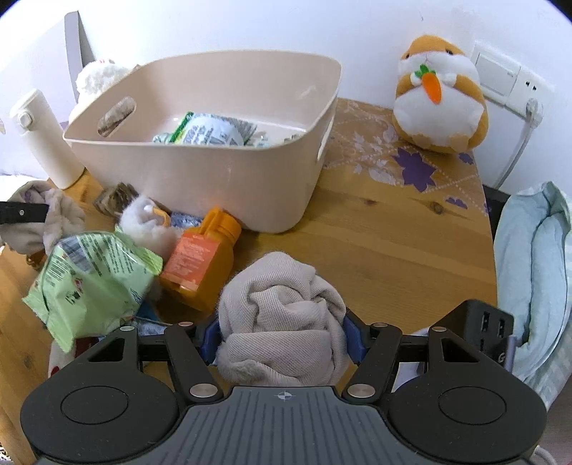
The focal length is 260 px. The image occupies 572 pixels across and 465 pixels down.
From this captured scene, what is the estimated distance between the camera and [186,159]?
17.3 cm

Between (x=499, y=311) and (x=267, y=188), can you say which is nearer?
(x=499, y=311)

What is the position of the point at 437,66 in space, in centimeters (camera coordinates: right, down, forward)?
(18.9, -22.9, 22.4)

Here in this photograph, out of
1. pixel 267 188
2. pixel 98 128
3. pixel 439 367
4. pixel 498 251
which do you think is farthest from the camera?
pixel 498 251

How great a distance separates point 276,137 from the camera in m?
0.328

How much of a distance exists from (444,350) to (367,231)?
195 millimetres

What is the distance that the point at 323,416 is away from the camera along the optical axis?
0.049 m

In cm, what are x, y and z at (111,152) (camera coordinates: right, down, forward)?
(-15.3, -8.9, 18.8)

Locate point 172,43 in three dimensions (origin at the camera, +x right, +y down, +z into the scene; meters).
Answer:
(-0.212, -0.403, 0.358)

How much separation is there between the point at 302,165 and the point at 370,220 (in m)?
0.113

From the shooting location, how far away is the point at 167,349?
8.3 cm

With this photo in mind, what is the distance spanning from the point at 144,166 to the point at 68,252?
0.324ft

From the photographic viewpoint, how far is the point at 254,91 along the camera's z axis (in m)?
0.307

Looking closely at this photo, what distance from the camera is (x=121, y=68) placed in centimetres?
34.1

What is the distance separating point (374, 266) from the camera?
0.241 m

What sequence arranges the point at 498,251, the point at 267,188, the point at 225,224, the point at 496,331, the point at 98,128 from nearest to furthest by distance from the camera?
the point at 496,331, the point at 267,188, the point at 225,224, the point at 98,128, the point at 498,251

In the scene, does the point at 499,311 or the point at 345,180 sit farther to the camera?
the point at 345,180

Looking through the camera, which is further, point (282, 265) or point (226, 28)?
point (226, 28)

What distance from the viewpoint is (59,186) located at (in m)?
0.320

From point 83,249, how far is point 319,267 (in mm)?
196

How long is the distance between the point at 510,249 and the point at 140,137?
22.84 inches

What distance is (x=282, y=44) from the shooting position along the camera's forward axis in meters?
0.335

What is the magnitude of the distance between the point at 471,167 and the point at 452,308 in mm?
234
